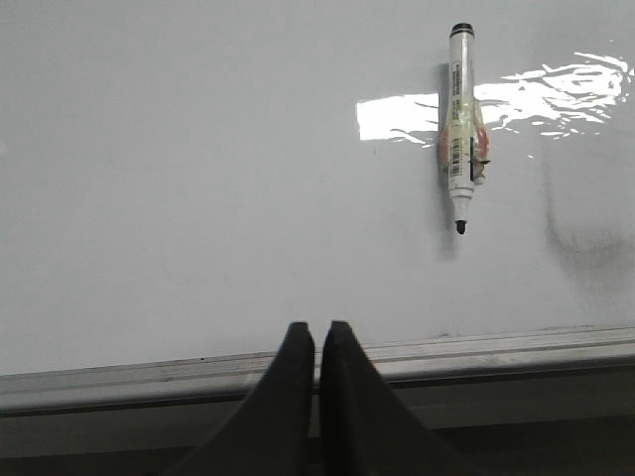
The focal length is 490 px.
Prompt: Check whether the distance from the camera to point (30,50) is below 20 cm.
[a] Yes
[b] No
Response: [b]

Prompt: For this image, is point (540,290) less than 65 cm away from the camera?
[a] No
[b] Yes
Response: [b]

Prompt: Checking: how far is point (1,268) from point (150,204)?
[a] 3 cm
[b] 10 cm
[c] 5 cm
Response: [b]

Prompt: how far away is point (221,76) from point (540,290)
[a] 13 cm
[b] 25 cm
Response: [b]

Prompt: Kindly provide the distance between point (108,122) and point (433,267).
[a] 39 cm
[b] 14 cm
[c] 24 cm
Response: [c]

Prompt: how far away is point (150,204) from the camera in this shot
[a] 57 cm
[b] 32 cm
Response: [b]

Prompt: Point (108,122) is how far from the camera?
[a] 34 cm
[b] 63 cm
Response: [a]

